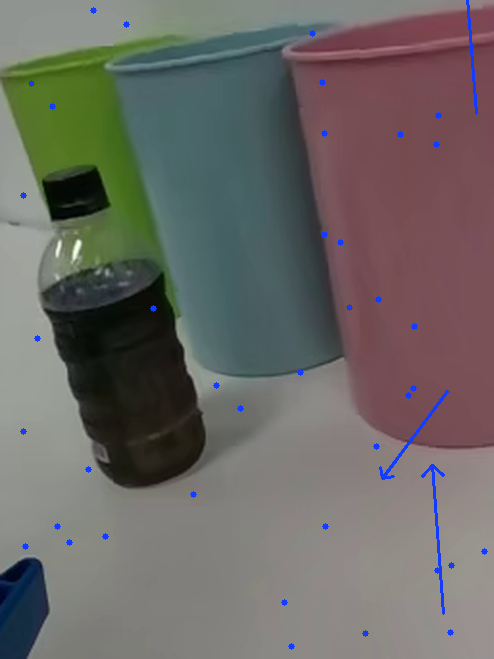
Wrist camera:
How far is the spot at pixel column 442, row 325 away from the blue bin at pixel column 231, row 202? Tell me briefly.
Around 16.9 cm, point to point.
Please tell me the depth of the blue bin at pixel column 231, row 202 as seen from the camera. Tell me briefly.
49.5 cm.
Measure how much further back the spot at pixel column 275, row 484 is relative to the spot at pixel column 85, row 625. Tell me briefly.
It's 7.0 cm deeper.
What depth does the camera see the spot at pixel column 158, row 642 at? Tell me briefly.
34.5 cm.
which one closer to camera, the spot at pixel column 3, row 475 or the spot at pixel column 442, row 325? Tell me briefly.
the spot at pixel column 442, row 325
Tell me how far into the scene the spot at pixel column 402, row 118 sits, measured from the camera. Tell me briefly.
It's roughly 35.3 cm from the lens.
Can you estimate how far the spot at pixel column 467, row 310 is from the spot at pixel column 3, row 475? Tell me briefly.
~31.5 cm
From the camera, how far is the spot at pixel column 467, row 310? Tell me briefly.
Roughly 39.2 cm.
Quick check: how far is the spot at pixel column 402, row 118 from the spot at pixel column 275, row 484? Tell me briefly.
Approximately 21.3 cm.
